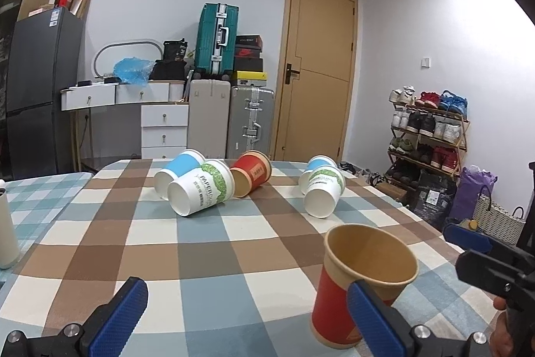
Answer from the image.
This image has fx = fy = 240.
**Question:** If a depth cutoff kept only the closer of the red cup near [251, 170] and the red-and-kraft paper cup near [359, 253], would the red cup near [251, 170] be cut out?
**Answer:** yes

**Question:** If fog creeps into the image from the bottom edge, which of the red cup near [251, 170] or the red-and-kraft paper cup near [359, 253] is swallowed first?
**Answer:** the red-and-kraft paper cup

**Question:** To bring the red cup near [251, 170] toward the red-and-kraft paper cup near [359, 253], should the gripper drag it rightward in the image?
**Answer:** yes

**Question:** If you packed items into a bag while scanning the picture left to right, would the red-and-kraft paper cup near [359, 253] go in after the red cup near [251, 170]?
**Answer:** yes

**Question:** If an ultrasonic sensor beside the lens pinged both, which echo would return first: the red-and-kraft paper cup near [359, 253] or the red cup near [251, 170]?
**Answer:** the red-and-kraft paper cup

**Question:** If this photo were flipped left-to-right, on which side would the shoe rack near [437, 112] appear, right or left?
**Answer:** left

